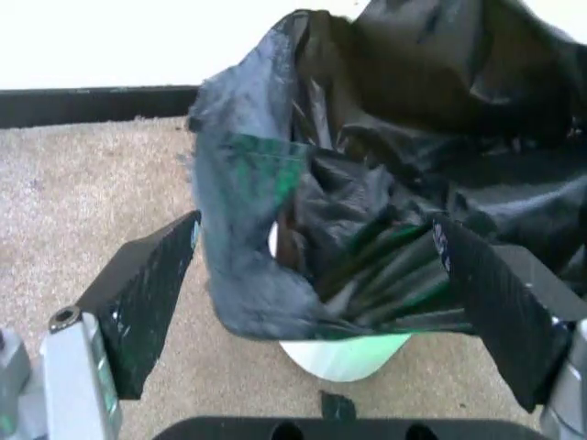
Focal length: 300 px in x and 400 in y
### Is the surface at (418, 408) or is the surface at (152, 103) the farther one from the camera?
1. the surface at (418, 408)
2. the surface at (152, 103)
2

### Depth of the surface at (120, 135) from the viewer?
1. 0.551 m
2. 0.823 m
1

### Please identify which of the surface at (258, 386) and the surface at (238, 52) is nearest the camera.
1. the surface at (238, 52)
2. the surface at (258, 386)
2

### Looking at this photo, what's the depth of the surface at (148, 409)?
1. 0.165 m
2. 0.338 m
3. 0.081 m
2

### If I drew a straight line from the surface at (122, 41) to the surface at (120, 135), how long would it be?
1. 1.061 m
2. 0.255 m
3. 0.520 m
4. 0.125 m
4

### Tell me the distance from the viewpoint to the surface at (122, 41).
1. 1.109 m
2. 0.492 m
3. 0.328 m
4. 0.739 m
2

